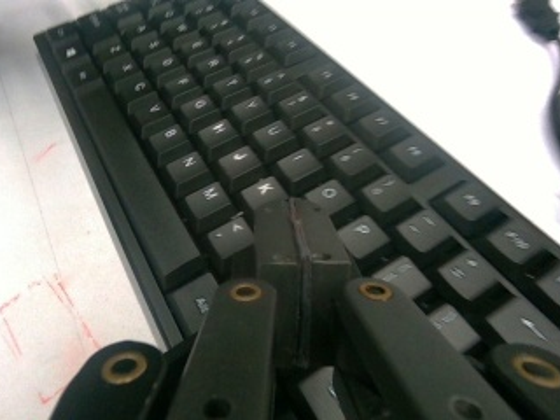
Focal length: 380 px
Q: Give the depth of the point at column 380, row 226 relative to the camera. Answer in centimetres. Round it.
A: about 14cm
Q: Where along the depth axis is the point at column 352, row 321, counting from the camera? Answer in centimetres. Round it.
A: about 7cm
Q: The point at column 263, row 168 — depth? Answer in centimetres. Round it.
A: about 15cm
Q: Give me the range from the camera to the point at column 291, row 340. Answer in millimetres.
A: about 79mm
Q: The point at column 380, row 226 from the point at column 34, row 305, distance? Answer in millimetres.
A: about 132mm
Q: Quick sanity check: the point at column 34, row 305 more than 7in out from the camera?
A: no
